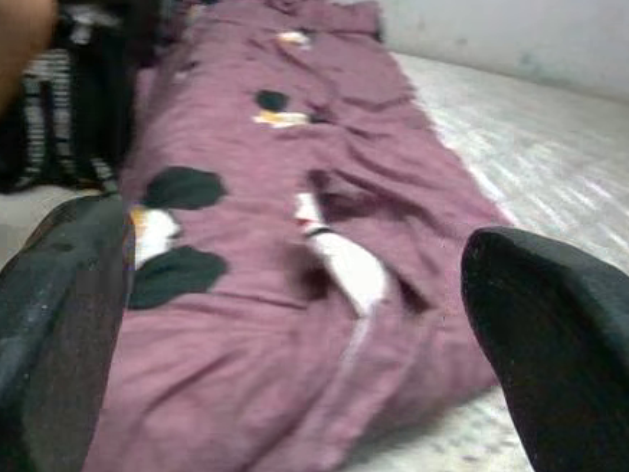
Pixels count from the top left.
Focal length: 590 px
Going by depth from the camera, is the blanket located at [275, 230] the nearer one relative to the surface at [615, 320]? no
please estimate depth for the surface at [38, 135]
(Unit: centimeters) 117 cm
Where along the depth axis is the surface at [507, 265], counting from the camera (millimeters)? 92 mm
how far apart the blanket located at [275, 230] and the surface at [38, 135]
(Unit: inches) 33 in
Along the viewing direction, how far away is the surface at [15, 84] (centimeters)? 79 cm
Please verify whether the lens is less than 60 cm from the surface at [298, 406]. yes
